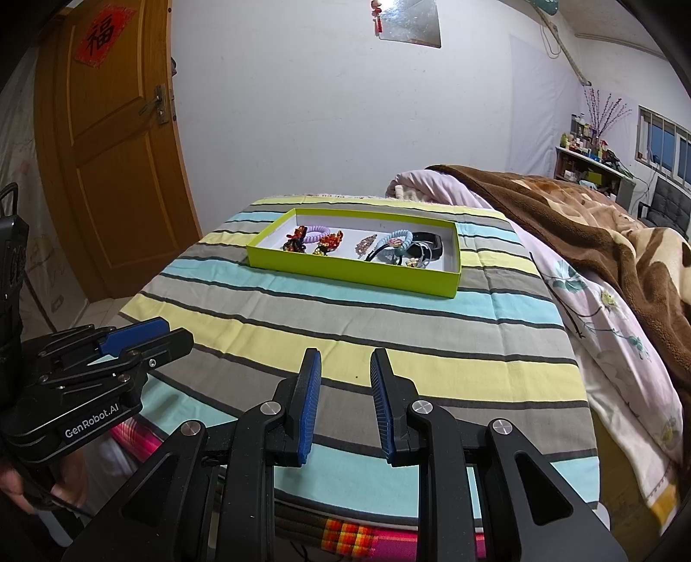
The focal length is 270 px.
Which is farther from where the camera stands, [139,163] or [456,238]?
[139,163]

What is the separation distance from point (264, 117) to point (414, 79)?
33.85 inches

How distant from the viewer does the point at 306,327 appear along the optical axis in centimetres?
26.6

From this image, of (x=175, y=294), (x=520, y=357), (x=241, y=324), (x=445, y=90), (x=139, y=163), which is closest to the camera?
(x=520, y=357)

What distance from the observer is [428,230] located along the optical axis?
1.315 ft

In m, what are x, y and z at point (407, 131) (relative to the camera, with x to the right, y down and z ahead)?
(0.369, -0.918, 1.308)

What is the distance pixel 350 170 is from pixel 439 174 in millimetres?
763

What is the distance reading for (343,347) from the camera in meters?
0.244

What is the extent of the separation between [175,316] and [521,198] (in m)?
0.844

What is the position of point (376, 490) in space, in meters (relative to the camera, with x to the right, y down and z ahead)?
(0.022, 0.130, 0.136)

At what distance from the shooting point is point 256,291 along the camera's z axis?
31.9cm

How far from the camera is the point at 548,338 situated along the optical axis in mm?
223

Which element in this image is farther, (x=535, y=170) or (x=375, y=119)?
(x=535, y=170)

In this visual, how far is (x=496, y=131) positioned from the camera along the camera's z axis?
1367mm

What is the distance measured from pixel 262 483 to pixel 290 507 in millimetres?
122

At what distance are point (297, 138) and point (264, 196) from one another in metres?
0.372

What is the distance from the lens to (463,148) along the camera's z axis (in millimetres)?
1420

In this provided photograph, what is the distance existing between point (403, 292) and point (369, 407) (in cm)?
15.0

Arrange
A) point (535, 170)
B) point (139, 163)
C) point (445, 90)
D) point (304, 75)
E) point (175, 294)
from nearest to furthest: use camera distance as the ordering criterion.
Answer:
point (175, 294), point (139, 163), point (304, 75), point (445, 90), point (535, 170)

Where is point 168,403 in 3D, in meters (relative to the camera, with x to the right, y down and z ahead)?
(-0.159, 0.102, 0.187)

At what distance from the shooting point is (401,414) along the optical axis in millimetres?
76

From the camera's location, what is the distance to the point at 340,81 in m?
1.074

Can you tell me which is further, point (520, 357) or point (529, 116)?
point (529, 116)
